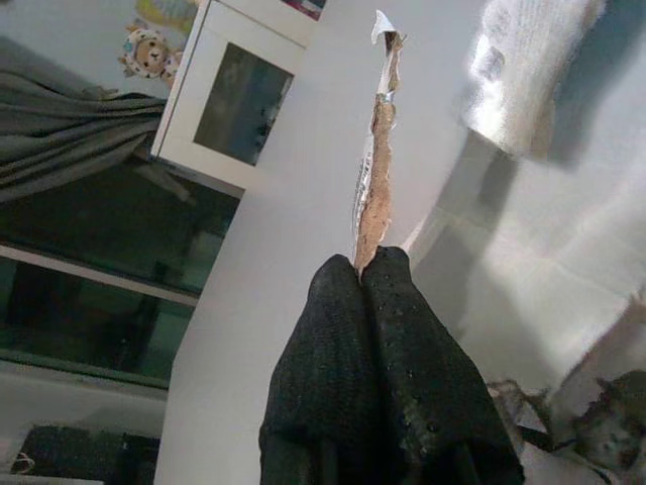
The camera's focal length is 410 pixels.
i need the depth for point [567, 238]
~10.2 cm

i need the depth for point [185, 138]
~94.2 cm

i need the depth for point [503, 316]
~10.8 cm

